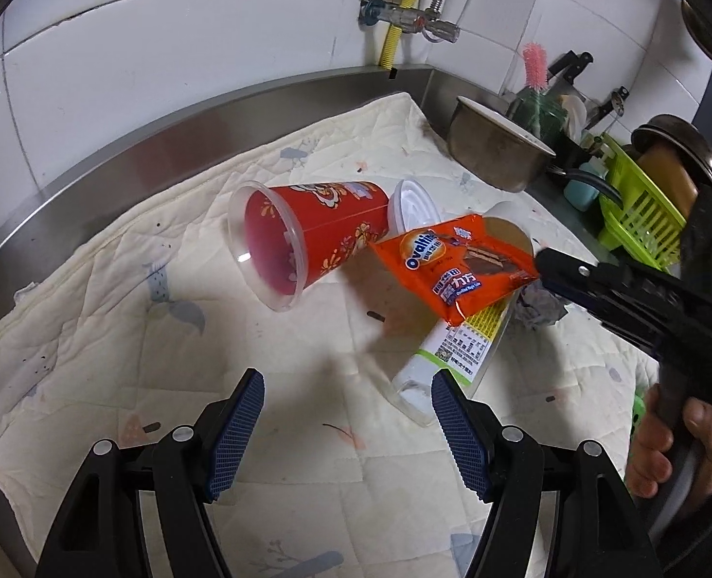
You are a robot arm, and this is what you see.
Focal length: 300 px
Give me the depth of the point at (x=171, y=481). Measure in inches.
Depth: 1.9 in.
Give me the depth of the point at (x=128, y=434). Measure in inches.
Depth: 5.3 in.
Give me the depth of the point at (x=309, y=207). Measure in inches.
Depth: 7.1 in.
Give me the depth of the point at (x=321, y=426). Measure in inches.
Depth: 6.9 in.
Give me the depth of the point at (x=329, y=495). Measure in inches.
Depth: 5.9 in.
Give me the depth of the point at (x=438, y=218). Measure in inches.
Depth: 11.1 in.
